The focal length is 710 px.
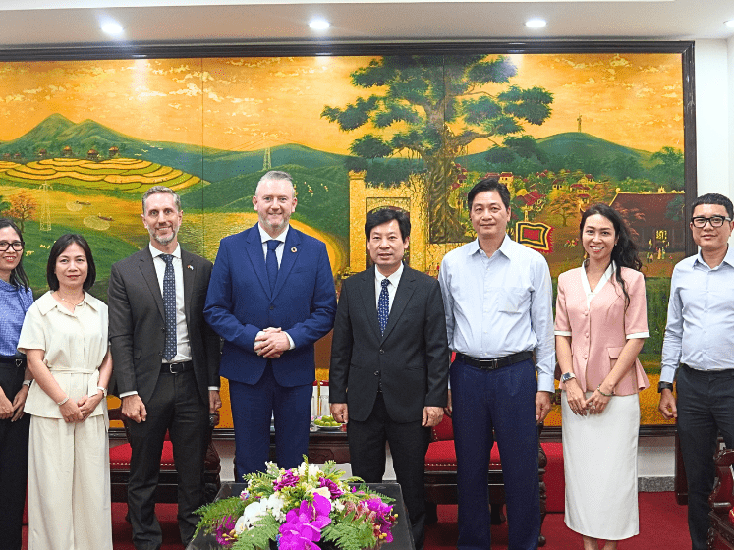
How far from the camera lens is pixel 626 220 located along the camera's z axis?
525cm

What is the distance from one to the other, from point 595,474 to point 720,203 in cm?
153

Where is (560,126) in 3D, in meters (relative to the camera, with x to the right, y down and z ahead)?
(1.42, -1.09, 5.24)

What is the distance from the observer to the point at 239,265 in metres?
3.65

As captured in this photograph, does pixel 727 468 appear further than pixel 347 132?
No

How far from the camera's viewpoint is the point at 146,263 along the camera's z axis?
147 inches

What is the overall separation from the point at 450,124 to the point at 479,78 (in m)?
0.40

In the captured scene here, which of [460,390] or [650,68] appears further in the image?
[650,68]

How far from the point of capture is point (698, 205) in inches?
148

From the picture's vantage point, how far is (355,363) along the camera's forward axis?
3.58m

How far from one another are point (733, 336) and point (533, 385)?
1064mm

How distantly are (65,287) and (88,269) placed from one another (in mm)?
142

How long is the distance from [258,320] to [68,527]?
4.46 ft

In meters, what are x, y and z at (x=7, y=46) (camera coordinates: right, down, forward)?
(-2.70, -1.71, 5.26)

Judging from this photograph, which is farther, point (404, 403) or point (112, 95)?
point (112, 95)

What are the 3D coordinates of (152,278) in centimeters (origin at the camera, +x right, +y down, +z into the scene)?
(-113, 2, 370)

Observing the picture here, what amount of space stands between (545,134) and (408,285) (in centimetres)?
226

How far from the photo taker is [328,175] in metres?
5.22

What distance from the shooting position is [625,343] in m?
3.45

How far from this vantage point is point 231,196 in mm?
5226

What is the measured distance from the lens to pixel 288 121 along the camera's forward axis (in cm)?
524
